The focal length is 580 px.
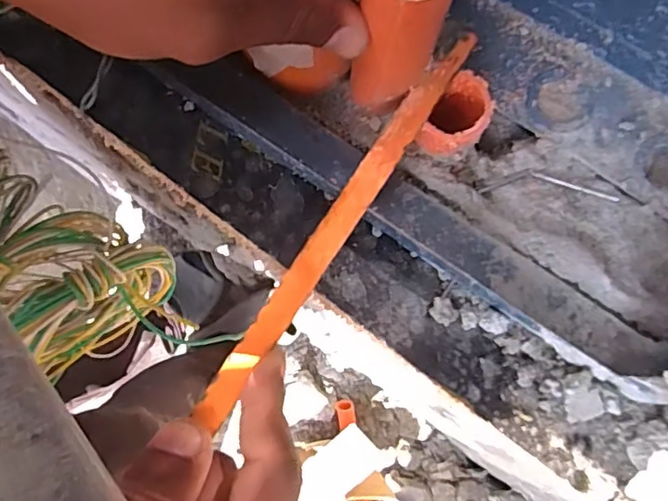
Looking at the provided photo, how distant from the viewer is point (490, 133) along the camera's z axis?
0.28 meters

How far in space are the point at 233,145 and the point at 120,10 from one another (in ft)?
0.32

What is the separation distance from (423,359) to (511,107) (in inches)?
4.68

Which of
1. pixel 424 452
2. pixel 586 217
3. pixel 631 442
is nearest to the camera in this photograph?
pixel 631 442

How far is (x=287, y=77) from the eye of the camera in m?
0.26

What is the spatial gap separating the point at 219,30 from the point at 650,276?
0.20m

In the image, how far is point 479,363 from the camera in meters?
0.24

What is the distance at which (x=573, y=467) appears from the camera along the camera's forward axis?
226 millimetres

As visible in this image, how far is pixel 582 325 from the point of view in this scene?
242 mm

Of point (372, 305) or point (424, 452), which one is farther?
point (424, 452)

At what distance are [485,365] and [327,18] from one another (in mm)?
146

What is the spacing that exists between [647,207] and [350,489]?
781 millimetres

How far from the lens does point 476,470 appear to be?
116.7cm

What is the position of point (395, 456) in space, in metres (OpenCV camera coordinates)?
(0.120, 0.407, 1.152)

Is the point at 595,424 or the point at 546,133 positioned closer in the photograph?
the point at 595,424

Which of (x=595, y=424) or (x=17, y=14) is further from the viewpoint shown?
(x=17, y=14)

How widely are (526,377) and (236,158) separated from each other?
0.15m

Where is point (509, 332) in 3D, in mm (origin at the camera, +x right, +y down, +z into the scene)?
(71, 34, 239)

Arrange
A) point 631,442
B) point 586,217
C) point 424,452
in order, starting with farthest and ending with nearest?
point 424,452, point 586,217, point 631,442

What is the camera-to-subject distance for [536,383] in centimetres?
23.7

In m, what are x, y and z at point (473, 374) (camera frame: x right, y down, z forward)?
(0.056, 0.050, 0.236)

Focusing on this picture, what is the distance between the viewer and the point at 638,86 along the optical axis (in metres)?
0.27

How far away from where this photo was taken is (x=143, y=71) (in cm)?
26.3
